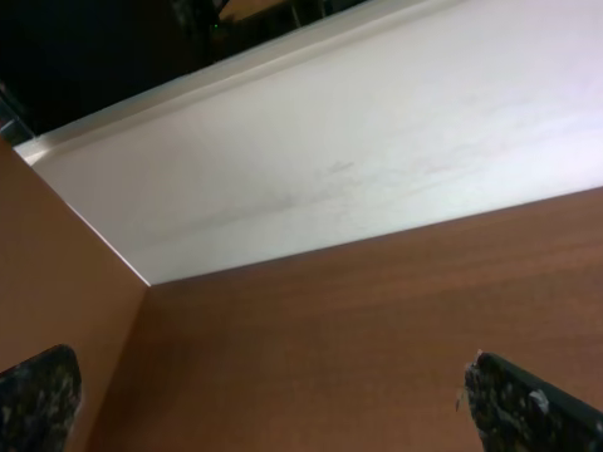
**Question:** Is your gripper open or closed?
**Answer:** Open

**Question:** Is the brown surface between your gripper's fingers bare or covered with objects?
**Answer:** Bare

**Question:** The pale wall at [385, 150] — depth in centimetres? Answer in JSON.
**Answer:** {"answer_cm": 66.1}

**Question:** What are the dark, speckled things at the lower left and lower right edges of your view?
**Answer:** Your gripper's fingers

